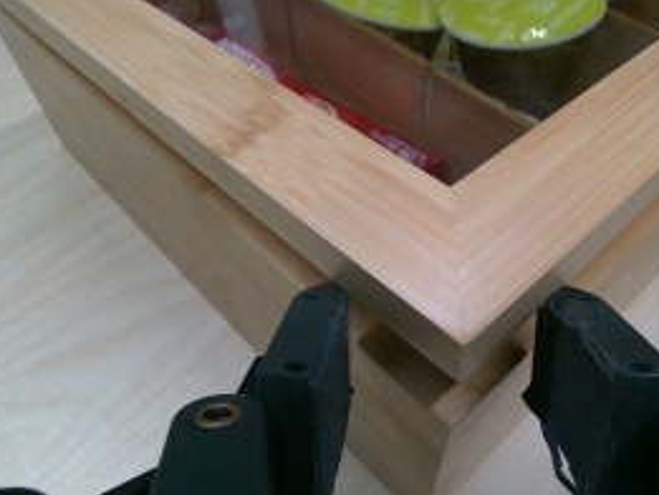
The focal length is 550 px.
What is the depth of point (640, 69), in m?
0.13
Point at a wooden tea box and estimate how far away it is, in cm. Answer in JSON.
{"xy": [279, 205], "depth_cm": 9.6}
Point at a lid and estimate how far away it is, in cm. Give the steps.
Pixel: (503, 23)
Endpoints: (443, 23), (594, 23)
Span in pixels = 594 - 443 = 151 px
True span: about 4.7 cm
Distance from the camera = focal length * true span / span in pixels = 550 * 4.7 / 151 = 17.1 cm
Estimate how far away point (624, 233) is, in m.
0.12
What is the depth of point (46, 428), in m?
0.17
